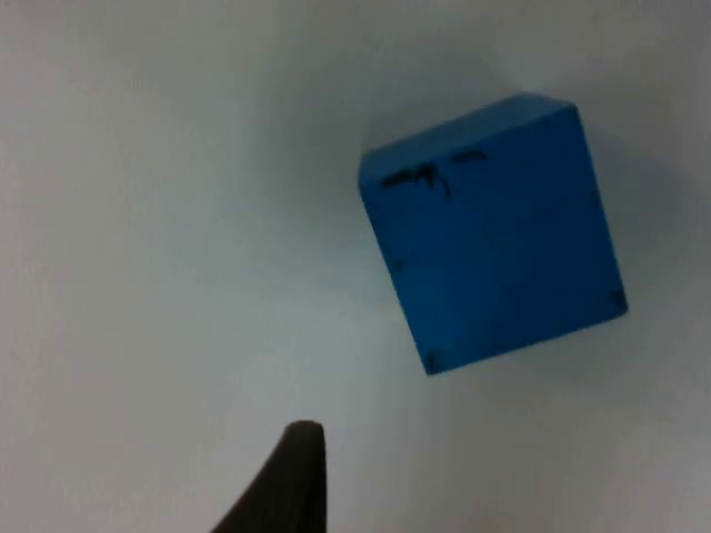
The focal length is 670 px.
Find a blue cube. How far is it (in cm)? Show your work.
Position in the image: (496, 234)
Edge pixels: (386, 265), (600, 195)
Size in pixels = √((600 - 386)² + (265 - 195)²) = 225 px
Real size ≈ 4.9 cm
Distance from the camera = focal length × real size / size in pixels = 670 × 4.9 / 225 = 14.6 cm
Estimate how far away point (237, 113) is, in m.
0.193
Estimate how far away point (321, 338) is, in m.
0.215
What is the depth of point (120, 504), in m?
0.236
